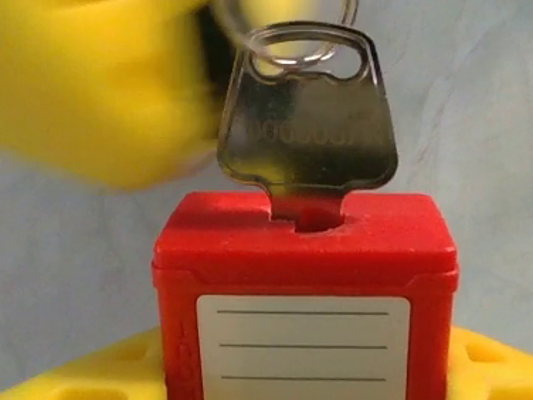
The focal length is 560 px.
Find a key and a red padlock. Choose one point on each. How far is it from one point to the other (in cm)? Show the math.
Key: pixel (306, 135), depth ≈ 7.3 cm
Red padlock: pixel (306, 338), depth ≈ 7.0 cm
Difference in the image plane ≈ 2.6 cm
Depth difference = 7.3 - 7.0 = 0.3 cm
Total distance = √(difference in the image plane² + depth difference²) = √(2.6² + 0.3²) = 2.6 cm
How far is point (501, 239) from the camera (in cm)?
24.1
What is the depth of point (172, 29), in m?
0.062
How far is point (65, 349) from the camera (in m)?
0.355
